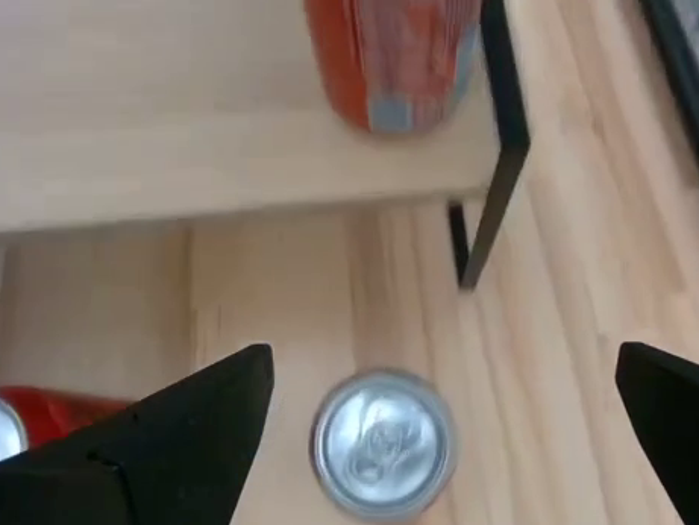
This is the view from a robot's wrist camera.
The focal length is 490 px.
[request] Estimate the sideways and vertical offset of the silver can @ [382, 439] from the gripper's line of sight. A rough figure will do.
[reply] Move the gripper 2 centimeters left and 8 centimeters down.
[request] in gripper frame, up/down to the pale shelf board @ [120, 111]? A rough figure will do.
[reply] 5 centimeters up in the wrist view.
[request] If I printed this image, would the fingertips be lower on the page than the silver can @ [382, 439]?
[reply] No.
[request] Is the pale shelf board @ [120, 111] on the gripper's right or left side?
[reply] It's left for the pale shelf board @ [120, 111].
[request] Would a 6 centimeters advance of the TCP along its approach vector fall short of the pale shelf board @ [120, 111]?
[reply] yes
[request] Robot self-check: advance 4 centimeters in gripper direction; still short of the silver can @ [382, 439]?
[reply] yes
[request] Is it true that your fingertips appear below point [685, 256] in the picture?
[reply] Yes.
